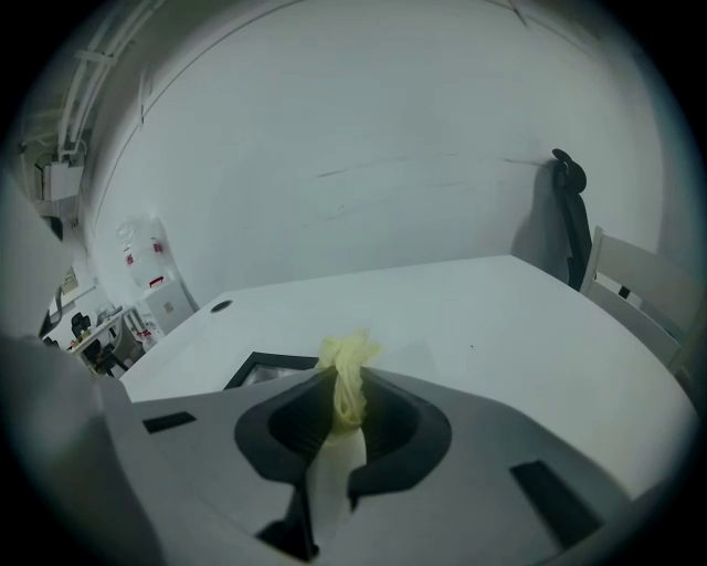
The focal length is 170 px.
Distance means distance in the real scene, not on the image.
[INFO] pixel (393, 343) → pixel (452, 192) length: 0.615 m
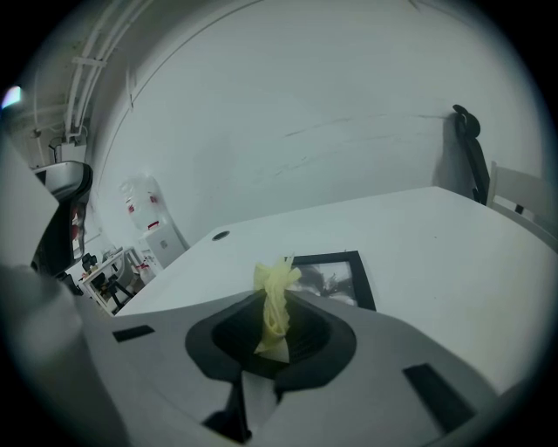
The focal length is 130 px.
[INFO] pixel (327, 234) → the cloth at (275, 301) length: 0.196 m
